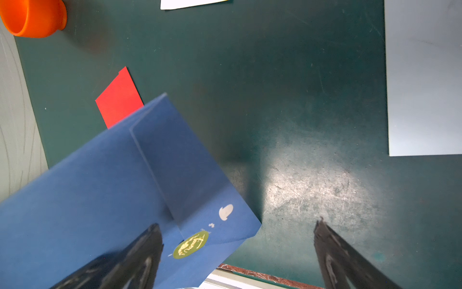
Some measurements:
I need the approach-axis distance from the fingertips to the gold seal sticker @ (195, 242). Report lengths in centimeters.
2.3 centimeters
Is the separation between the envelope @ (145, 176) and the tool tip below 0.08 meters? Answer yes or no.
yes
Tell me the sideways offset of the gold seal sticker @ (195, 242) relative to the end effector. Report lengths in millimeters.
34 millimeters to the left
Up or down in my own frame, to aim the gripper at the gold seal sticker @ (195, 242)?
down
